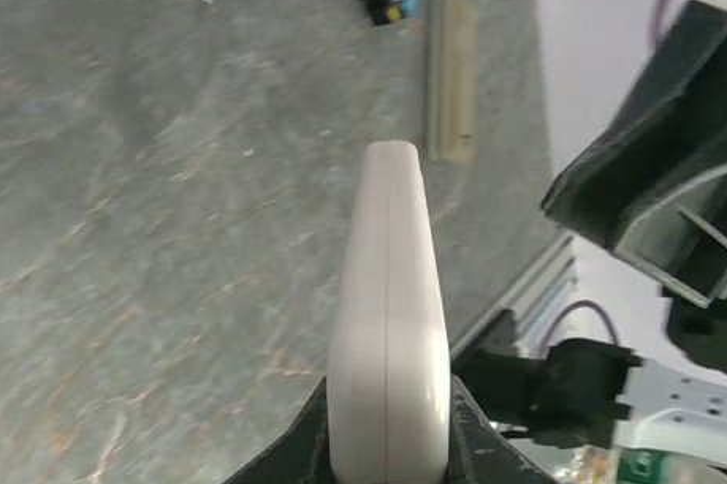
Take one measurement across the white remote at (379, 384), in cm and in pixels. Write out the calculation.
Physical size ≈ 1.8 cm
Edges: (323, 384), (450, 384)
Size in pixels = 450 - 323 = 127 px
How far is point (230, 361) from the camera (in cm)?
38.9
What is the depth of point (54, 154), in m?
0.292
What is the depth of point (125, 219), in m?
0.324
